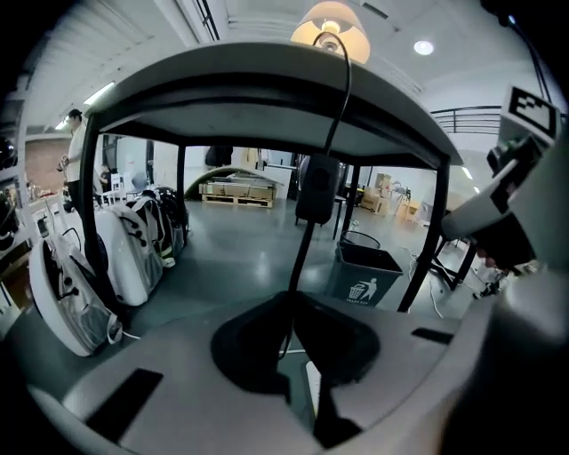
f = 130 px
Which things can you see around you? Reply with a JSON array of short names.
["table", "lamp", "waste bin", "wooden pallet", "cardboard boxes", "cable", "person", "gripper"]
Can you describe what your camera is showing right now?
Your gripper is in front of a table with a lit lamp on it, in a large workshop-like room with a dark bin, a wooden pallet and some boxes further back.
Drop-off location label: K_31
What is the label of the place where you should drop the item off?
It's K_31.
Is the surface at x=187, y=170 or the surface at x=370, y=180 the nearer one?
Going with the surface at x=187, y=170.
If you measured from the camera, would the grey waste bin at x=364, y=275 or the surface at x=316, y=283 be closer?
It looks like the grey waste bin at x=364, y=275 is nearer.
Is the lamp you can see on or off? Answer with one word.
On
